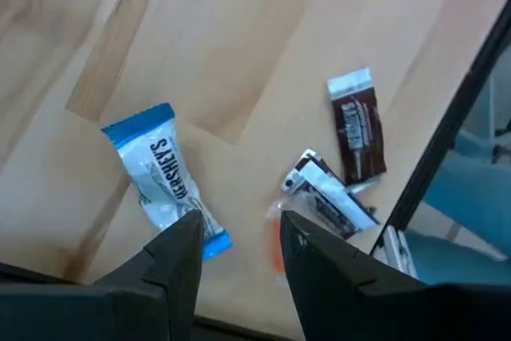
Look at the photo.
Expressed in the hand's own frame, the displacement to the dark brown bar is 7.8 centimetres to the right, 1.8 centimetres up and 9.6 centimetres forward.
